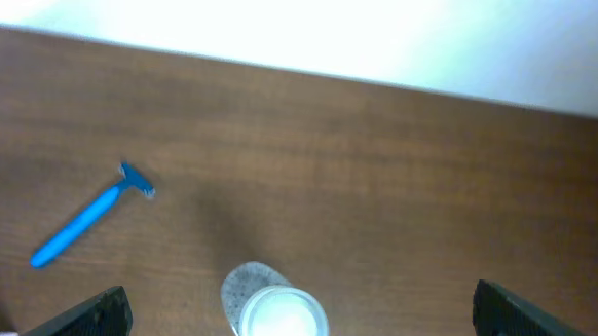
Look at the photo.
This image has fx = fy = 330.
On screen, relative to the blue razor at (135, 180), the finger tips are lower.
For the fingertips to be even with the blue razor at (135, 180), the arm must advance 21.2 cm.
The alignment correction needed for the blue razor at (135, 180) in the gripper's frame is 14.5 cm to the left and 5.4 cm down.
